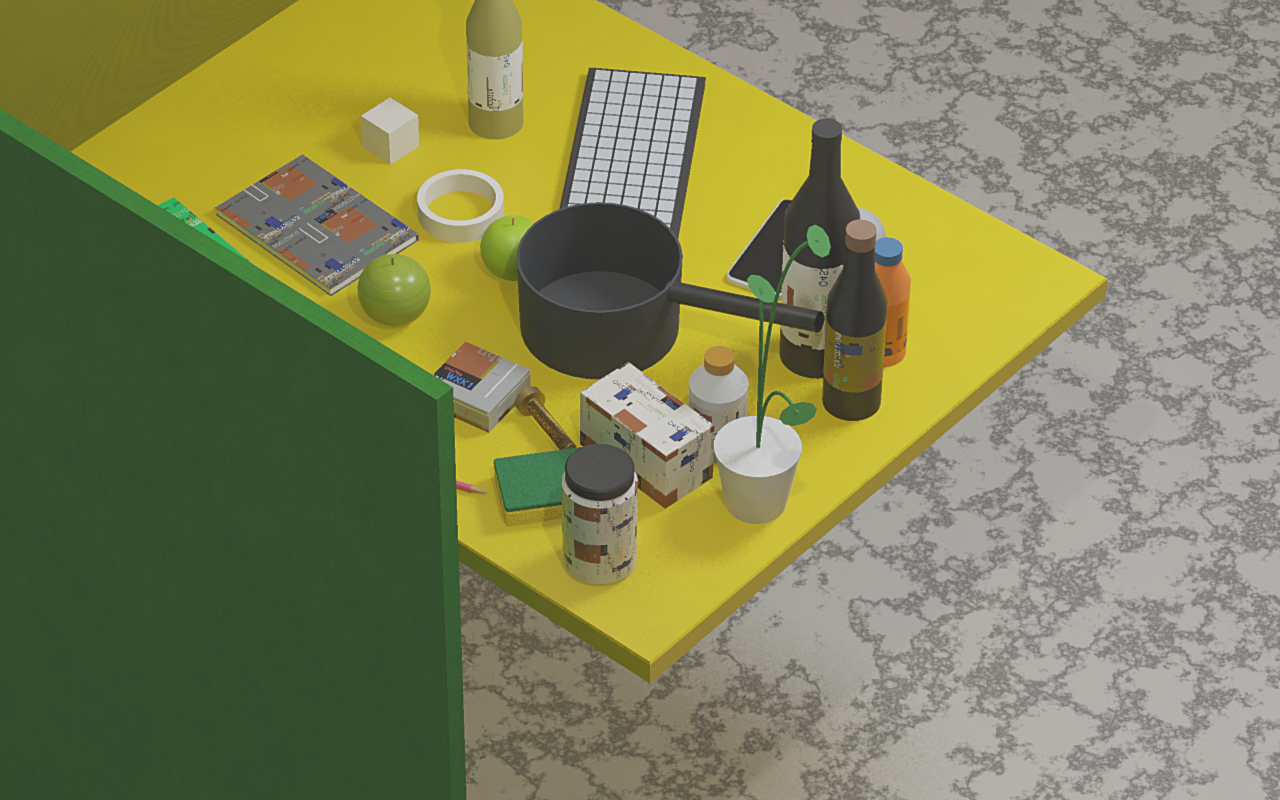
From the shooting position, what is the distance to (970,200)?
18.239 feet

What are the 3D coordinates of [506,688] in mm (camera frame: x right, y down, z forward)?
(-156, 338, 4918)

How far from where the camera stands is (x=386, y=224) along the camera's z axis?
175.18 inches

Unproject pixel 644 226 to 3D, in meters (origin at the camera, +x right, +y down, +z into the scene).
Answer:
(0.005, -0.180, 4.348)

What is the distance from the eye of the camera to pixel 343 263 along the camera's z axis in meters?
4.40

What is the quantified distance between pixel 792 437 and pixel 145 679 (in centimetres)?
67.4

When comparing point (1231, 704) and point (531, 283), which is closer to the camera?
point (531, 283)

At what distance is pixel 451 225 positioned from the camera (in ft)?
14.53

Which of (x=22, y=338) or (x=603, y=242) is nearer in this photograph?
(x=22, y=338)

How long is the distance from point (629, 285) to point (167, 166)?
535mm

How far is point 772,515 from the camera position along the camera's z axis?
13.581ft

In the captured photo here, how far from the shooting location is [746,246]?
4.43 meters

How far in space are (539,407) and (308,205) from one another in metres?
0.41

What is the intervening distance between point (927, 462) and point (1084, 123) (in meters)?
0.70

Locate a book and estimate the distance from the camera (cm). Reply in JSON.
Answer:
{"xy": [315, 224], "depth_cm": 444.9}

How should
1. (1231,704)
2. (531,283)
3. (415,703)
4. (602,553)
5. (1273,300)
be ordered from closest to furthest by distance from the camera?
(415,703), (602,553), (531,283), (1231,704), (1273,300)

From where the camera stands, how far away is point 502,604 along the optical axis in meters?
5.02

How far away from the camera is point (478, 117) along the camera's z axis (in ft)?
14.95
